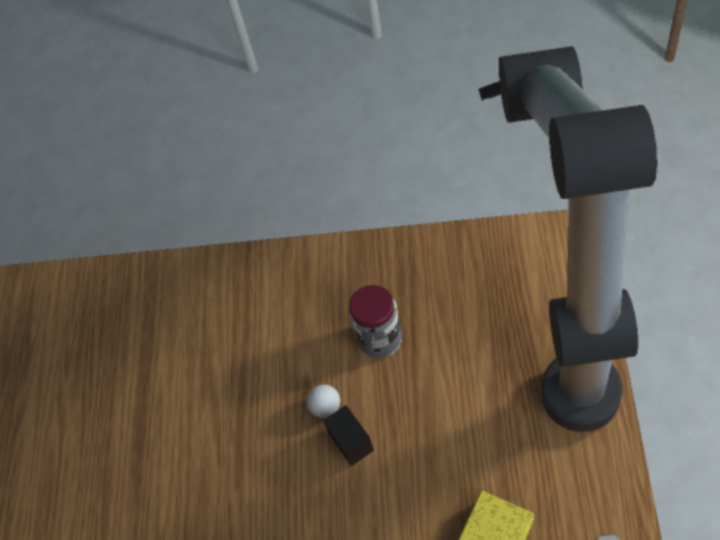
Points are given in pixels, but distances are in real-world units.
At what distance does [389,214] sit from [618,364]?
4.461 feet

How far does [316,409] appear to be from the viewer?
1.250m

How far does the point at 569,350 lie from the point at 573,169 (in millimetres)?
261

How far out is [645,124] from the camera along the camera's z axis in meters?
0.860

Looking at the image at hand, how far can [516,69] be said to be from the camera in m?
1.082

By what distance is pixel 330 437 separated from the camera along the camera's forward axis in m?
1.257

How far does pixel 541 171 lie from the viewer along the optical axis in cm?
257.9

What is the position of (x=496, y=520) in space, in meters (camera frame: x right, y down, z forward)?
(0.162, 0.298, 1.147)

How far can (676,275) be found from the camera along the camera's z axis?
2371mm

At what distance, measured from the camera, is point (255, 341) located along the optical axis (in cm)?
135.0

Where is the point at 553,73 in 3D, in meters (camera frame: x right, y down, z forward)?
(0.210, -0.214, 1.045)

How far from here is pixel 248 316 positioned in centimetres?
137.2

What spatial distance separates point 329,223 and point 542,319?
1.322 m

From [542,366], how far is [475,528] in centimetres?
24.5

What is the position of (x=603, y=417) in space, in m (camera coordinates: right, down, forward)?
(0.304, 0.184, 1.196)

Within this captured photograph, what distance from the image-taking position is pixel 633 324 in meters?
1.041

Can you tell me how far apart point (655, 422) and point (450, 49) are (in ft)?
4.131

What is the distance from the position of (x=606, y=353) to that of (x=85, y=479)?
687 mm
